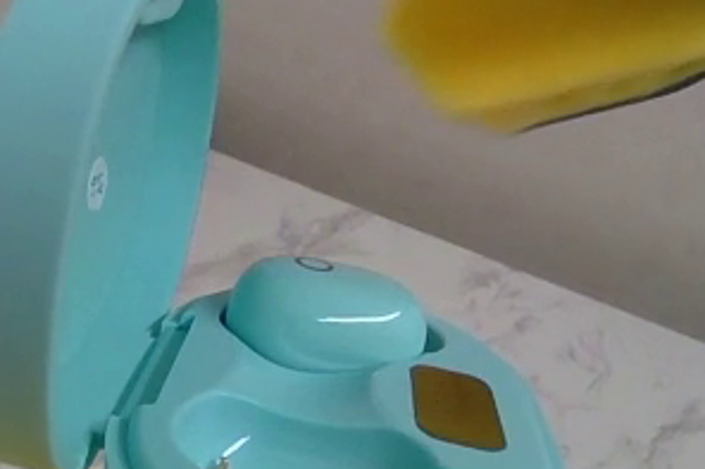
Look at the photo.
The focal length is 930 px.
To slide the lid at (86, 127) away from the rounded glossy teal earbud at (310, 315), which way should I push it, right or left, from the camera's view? left
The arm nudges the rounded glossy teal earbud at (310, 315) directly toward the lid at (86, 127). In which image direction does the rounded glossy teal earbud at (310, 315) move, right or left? left
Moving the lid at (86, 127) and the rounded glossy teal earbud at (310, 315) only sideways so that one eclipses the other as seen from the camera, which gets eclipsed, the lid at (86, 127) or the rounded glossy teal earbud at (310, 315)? the rounded glossy teal earbud
